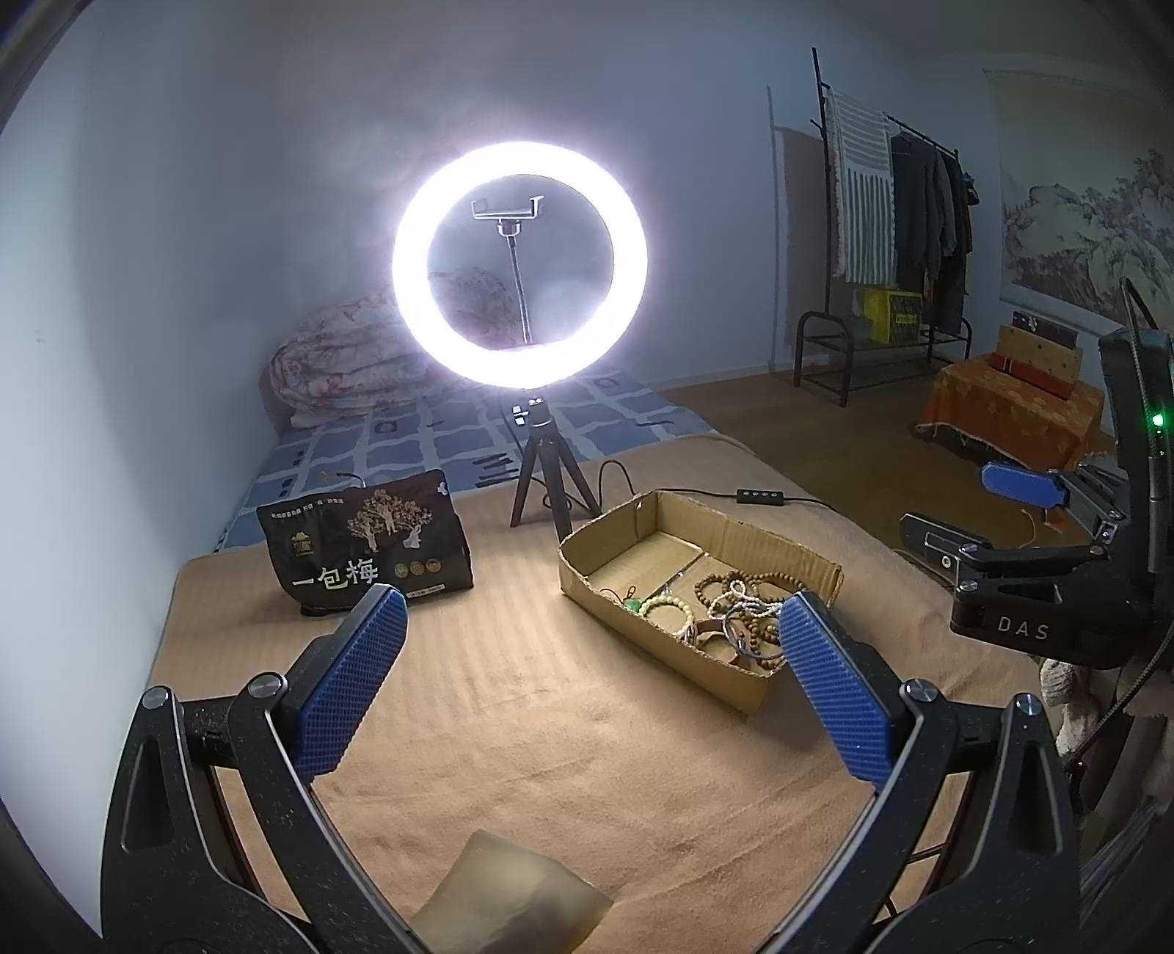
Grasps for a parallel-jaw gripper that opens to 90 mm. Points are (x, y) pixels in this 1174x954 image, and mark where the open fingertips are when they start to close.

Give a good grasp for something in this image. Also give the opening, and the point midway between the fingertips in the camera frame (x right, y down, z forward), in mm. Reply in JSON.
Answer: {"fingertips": [[634, 664], [662, 622]], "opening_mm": 55, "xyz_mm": [53, 159, 377]}

